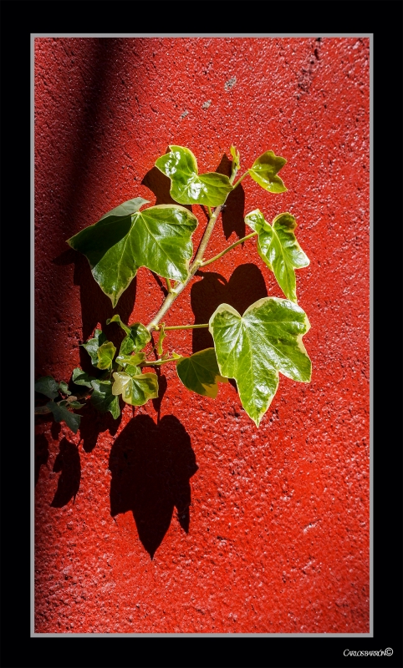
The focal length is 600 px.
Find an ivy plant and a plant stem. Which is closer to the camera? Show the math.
Ivy plant: pixel (178, 265), depth ≈ 35.5 cm
Plant stem: pixel (194, 264), depth ≈ 39.3 cm
Compare the depths: 35.5 < 39.3
Closer: ivy plant
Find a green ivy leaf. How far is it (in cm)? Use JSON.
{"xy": [137, 244], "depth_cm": 35.9}
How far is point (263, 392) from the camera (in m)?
0.359
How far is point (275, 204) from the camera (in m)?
0.426
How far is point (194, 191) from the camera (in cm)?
37.5
